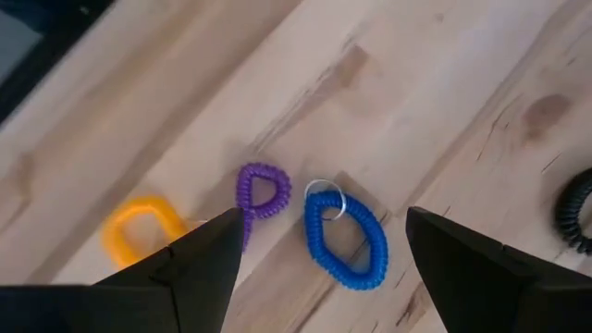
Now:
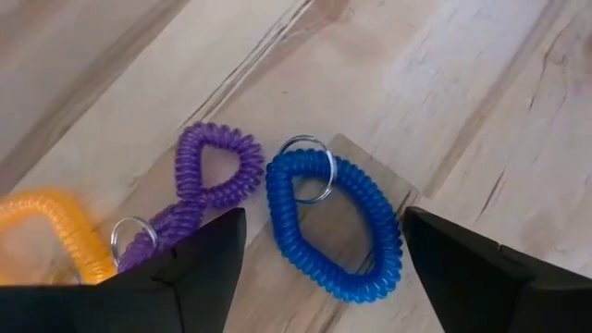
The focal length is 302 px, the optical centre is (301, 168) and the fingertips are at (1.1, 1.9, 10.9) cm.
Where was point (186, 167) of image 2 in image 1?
[242, 193]
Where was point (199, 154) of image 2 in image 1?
[250, 183]
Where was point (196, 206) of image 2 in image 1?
[249, 218]
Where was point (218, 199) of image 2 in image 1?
[262, 213]
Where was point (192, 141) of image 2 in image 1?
[246, 175]
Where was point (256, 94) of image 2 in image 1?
[288, 140]
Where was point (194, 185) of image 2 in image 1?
[247, 205]
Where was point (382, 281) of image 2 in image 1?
[373, 279]
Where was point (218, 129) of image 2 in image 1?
[263, 167]
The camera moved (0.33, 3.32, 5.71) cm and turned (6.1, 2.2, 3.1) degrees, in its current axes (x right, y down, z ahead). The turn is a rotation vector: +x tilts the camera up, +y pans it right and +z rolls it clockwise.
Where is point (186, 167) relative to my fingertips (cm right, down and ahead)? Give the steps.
In image 1: (242, 193)
Lens distortion: small
With the camera's turn undone = (242, 193) rotated by (-6.1, -2.2, -3.1) degrees = (231, 230)
Shift in y = 230 - 167 = 63 px
Pixels from centre = 230 - 168 = 62 px
Depth = (focal length * move down - pixels from centre * move ahead) / shift = (302 * 3.32 - 62 * 5.71) / 63 = (1002.64 - 354.02) / 63 = 648.62 / 63 = 10.3 cm
Right of the camera = (x - centre x) * depth / focal length = (186 - 301) * 10.3 / 302 = -3.9 cm
Down from the camera = (y - centre y) * depth / focal length = (167 - 168) * 10.3 / 302 = 0.0 cm
From the fingertips = (right, down, depth) - fingertips = (-3.9, 0.0, 10.3) - (1.1, 1.9, 10.9) = (-5.0, -1.9, -0.6) cm
Between the fingers? no
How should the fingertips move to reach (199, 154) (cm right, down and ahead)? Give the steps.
In image 1: (250, 183)
Lens distortion: small
With the camera's turn undone = (250, 183) rotated by (-6.1, -2.2, -3.1) degrees = (239, 219)
Shift in y = 219 - 154 = 65 px
Pixels from centre = 219 - 168 = 51 px
Depth = (focal length * move down - pixels from centre * move ahead) / shift = (302 * 3.32 - 51 * 5.71) / 65 = (1002.64 - 291.21) / 65 = 711.43 / 65 = 10.9 cm
Right of the camera = (x - centre x) * depth / focal length = (199 - 301) * 10.9 / 302 = -3.7 cm
Down from the camera = (y - centre y) * depth / focal length = (154 - 168) * 10.9 / 302 = -0.5 cm
From the fingertips = (right, down, depth) - fingertips = (-3.7, -0.5, 10.9) - (1.1, 1.9, 10.9) = (-4.8, -2.4, 0.0) cm
Between the fingers? no
